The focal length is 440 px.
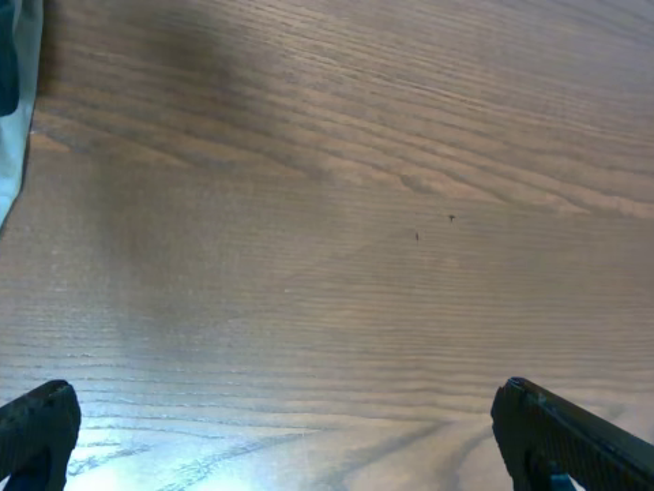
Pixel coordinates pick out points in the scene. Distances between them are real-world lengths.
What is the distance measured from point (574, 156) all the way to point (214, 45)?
344 mm

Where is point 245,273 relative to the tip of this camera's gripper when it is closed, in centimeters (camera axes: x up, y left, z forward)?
(1.5, 4.7, 20.8)

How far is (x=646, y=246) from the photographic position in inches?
18.33

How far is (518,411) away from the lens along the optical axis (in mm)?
91

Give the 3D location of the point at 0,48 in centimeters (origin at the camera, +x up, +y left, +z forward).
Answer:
(9.0, 14.9, 18.9)

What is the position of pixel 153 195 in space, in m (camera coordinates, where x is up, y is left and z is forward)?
(0.033, 0.115, 0.283)

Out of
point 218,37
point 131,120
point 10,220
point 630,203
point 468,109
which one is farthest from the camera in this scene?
point 630,203

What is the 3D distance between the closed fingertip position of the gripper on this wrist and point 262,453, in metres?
0.228

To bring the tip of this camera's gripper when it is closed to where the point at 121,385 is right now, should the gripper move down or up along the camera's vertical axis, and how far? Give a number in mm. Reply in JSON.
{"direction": "down", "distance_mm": 53}

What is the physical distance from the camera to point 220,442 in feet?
0.930

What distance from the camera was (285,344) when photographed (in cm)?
30.8

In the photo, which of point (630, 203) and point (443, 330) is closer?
point (443, 330)

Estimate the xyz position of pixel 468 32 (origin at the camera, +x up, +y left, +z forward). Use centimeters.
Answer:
(19.0, -12.5, 40.5)

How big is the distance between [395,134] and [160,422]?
0.273m

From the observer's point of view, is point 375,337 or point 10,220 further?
point 375,337

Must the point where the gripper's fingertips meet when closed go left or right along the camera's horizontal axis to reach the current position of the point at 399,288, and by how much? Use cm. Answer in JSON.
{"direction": "right", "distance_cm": 6.5}

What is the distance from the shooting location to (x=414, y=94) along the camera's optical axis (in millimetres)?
375

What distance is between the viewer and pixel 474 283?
14.86 inches

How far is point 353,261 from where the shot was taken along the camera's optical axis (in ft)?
1.102

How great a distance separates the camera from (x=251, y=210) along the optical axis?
1.012ft

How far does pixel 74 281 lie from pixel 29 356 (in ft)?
0.163

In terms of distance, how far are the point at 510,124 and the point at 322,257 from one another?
222 millimetres

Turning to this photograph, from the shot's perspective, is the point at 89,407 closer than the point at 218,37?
Yes

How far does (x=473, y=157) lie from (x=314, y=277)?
181 millimetres

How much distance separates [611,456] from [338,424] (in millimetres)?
270

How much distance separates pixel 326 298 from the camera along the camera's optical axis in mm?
324

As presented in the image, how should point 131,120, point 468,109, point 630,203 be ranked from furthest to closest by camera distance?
point 630,203
point 468,109
point 131,120
